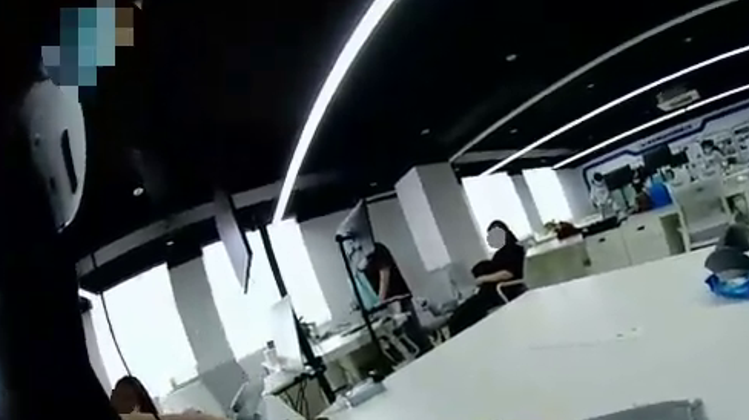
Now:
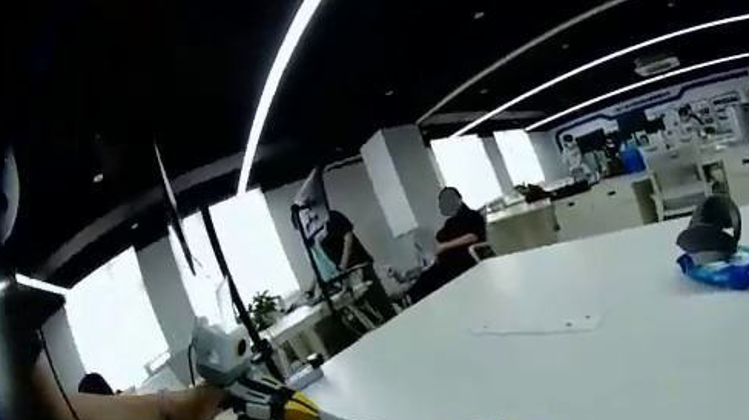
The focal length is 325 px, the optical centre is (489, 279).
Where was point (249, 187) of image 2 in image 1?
[285, 216]
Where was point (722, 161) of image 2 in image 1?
[744, 192]
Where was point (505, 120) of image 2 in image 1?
[534, 158]
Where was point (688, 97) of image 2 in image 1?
[710, 128]
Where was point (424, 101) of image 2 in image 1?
[456, 141]
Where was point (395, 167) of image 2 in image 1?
[428, 204]
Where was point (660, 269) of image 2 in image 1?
[691, 288]
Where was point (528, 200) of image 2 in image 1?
[560, 236]
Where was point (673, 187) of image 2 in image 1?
[698, 220]
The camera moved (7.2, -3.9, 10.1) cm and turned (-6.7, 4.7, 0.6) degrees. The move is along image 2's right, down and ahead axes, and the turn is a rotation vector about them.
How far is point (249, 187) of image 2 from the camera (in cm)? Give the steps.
Match in image 1: (285, 216)
Lens distortion: too large to triangulate
Depth ≈ 376.8 cm
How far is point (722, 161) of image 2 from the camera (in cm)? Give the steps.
Match in image 1: (744, 192)
Lens distortion: too large to triangulate
Depth ≈ 188.7 cm
